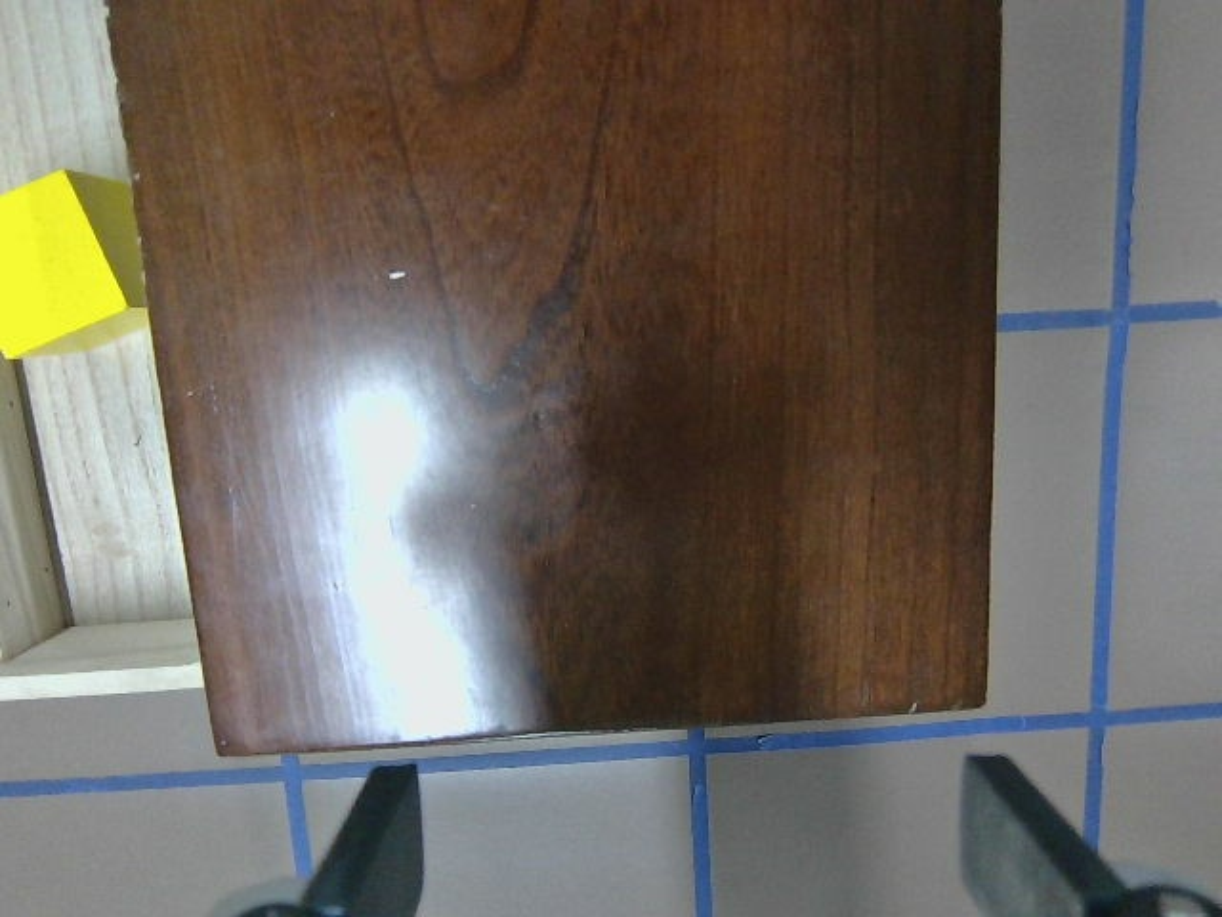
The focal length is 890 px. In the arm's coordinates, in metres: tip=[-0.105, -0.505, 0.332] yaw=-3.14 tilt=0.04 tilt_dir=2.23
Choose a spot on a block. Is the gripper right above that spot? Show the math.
Block: at (69, 239)
Going straight down, the gripper lands at: (648, 584)
Offset right in the image ≈ -0.193 m
Offset up in the image ≈ 0.116 m
Image right, in the arm's axes = (cos(yaw), sin(yaw)) = (cos(-3.14), sin(-3.14)) = (-1.000, -0.002)
Image up, in the arm's axes = (-sin(yaw), cos(yaw)) = (0.002, -1.000)
Move = offset right × image right + offset up × image up = -0.193 × (-1.000, -0.002) + 0.116 × (0.002, -1.000) = (0.193, -0.116) m
Target = tip + move = (-0.105, -0.505) + (0.193, -0.116) = (0.088, -0.621) m
Distance to move = √(0.193² + (-0.116)²) = 0.225 m
Lined up (within 0.02 m)? 0.225 ≥ 0.02, so no
